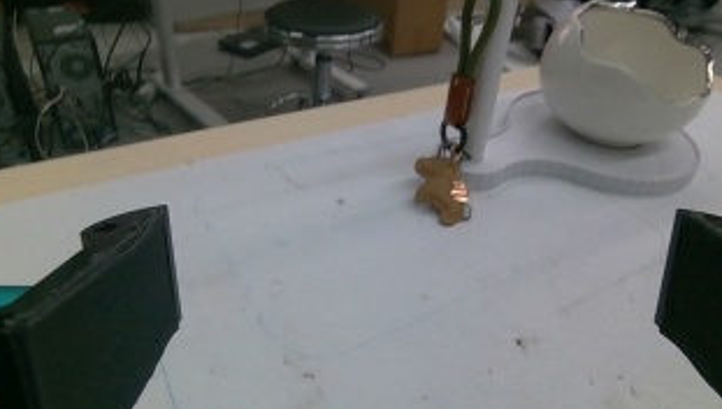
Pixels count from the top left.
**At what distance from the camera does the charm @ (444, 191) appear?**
0.358 m.

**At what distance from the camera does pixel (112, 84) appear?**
1.849 m.

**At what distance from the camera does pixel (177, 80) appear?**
1.792 m.

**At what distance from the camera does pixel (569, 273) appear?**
0.317 m.

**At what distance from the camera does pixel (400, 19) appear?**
2.322 m.

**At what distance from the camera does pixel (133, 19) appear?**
2.384 m.

